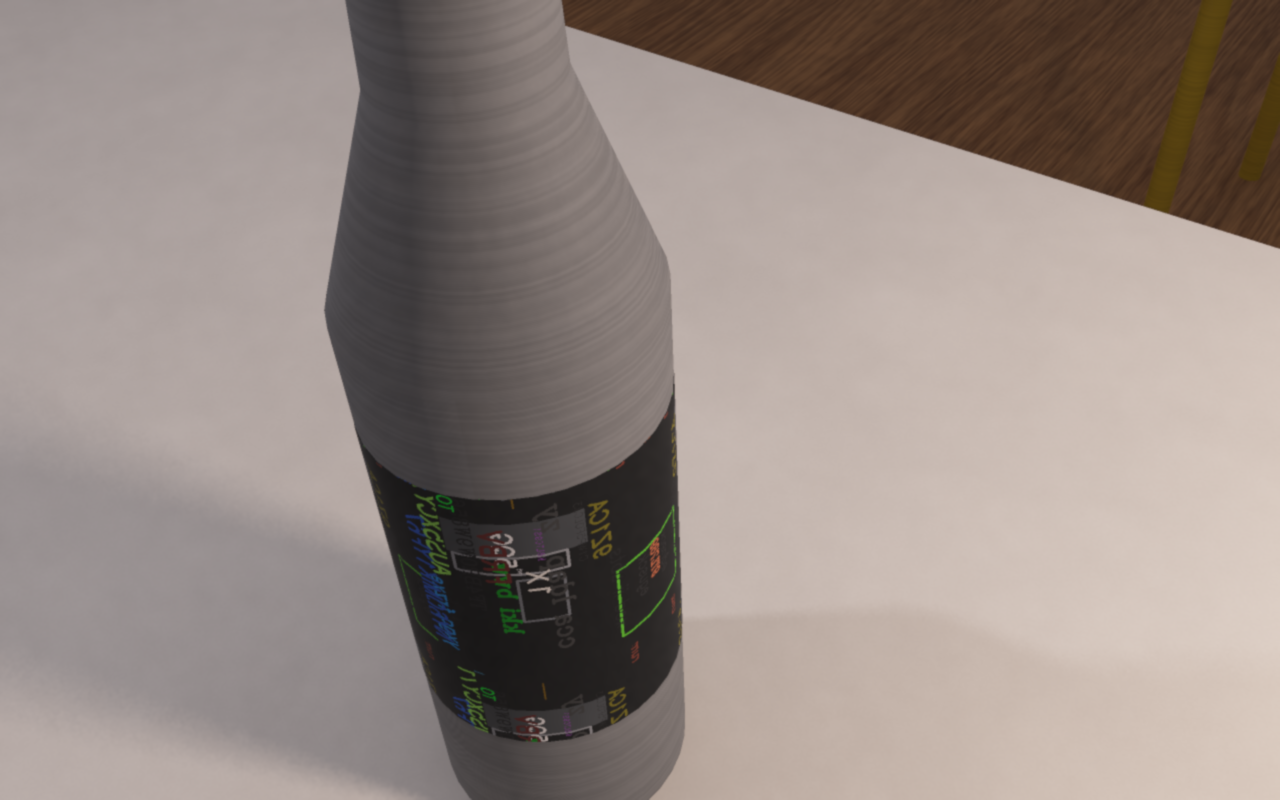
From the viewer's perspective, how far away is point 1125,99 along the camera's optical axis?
182.2 centimetres

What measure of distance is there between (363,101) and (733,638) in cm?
18.9

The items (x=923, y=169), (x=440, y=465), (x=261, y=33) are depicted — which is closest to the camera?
(x=440, y=465)

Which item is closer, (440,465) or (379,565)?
(440,465)

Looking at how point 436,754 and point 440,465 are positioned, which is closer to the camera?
point 440,465

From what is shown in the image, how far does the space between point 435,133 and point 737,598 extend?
7.51 inches

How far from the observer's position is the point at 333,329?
0.649ft

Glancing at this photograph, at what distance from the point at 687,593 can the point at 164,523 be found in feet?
0.52

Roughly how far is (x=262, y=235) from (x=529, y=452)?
1.023ft

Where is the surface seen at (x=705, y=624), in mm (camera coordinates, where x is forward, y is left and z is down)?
(322, -18, 60)

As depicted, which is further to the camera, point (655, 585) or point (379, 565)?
point (379, 565)

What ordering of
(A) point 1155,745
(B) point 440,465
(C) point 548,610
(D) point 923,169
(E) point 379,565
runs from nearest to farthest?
1. (B) point 440,465
2. (C) point 548,610
3. (A) point 1155,745
4. (E) point 379,565
5. (D) point 923,169

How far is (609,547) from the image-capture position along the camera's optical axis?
0.22m

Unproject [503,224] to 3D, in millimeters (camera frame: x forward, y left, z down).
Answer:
(176, 20, -26)

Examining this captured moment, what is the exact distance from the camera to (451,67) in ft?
0.54

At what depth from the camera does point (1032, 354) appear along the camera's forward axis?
397 millimetres

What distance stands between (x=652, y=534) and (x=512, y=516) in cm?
3.4

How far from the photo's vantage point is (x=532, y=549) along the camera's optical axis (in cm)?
21.1

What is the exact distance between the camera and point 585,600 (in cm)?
22.4

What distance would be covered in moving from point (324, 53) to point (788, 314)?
29.8 cm

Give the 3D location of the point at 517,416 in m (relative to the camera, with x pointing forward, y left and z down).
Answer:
(0.189, 0.019, 0.003)

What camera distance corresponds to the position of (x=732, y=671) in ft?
1.02

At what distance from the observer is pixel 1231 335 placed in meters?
0.40
